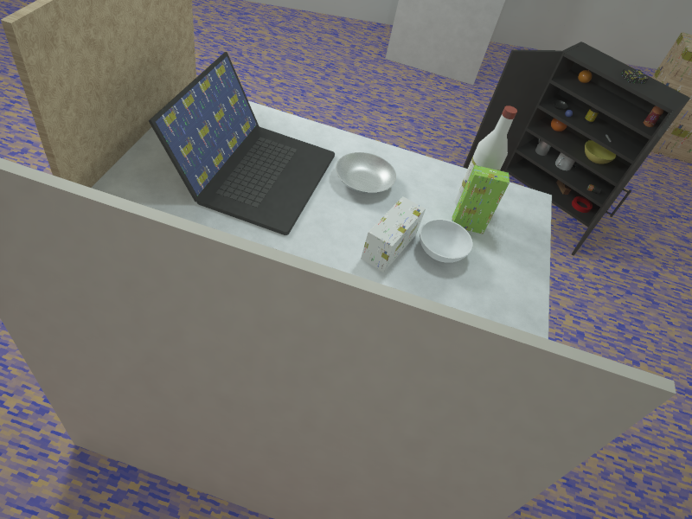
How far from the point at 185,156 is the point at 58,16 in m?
0.364

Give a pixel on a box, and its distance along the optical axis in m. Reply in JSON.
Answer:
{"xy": [480, 198], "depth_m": 1.281}

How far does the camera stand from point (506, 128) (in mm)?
1235

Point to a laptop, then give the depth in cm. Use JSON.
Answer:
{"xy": [237, 153], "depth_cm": 140.2}

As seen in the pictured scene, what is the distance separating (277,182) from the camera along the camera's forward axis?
53.24 inches

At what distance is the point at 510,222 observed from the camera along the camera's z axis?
141.4 cm

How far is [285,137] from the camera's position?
148.3cm

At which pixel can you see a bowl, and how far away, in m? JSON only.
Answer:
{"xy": [365, 173], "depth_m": 1.446}

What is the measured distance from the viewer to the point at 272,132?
148.7cm

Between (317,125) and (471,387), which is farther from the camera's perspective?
(317,125)

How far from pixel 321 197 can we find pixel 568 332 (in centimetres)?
144.8

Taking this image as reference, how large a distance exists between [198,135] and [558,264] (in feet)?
6.257

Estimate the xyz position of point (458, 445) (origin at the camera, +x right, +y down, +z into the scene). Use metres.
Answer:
(0.204, 0.337, 0.943)

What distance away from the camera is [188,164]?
1230 millimetres

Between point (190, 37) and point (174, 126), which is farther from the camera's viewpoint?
point (190, 37)

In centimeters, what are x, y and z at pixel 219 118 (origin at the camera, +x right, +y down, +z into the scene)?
(-32.4, -36.2, 133.4)

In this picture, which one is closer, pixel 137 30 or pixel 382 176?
pixel 137 30

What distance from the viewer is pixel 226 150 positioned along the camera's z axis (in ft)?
4.462

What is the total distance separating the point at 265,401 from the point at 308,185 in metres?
0.580

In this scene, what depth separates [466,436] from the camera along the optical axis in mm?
911
